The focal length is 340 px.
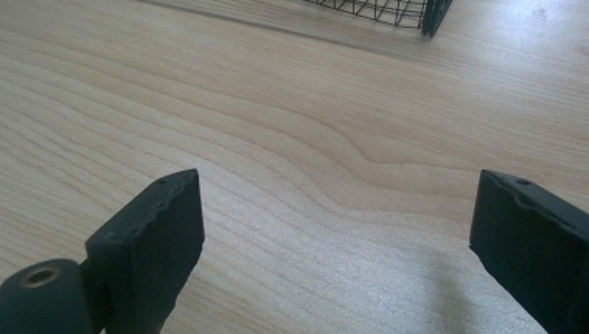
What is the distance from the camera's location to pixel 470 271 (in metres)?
0.12

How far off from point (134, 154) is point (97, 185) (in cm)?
2.1

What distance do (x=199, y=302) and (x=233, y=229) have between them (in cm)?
2.9

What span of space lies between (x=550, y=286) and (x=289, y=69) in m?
0.15

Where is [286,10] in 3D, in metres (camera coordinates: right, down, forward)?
(-0.005, -0.102, 0.220)

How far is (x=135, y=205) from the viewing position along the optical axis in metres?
0.08

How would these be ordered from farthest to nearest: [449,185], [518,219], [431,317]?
[449,185], [431,317], [518,219]

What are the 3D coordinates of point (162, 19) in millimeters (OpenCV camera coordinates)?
(-90, -100, 232)

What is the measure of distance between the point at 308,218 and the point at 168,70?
12.8 centimetres

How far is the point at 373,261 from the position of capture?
12.2cm

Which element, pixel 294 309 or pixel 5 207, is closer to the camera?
pixel 294 309

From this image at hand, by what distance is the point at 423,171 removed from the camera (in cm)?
14.0

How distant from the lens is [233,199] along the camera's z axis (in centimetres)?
14.4

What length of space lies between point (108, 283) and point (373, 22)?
193 millimetres

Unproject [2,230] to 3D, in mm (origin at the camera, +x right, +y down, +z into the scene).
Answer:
(-126, 28, 150)

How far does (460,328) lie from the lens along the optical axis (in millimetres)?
106

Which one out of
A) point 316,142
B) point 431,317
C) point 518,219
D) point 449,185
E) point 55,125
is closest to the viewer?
point 518,219

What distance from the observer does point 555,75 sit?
159 millimetres

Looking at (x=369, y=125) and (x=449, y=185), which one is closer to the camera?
(x=449, y=185)

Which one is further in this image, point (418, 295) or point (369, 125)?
point (369, 125)

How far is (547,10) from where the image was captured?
18.8cm

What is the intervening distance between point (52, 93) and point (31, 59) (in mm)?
46

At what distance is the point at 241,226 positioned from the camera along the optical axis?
0.14 meters
